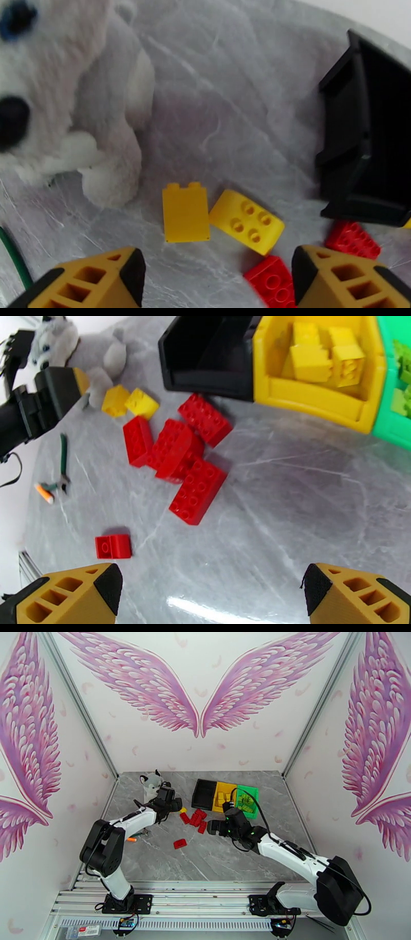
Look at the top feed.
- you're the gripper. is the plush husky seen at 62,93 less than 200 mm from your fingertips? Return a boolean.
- True
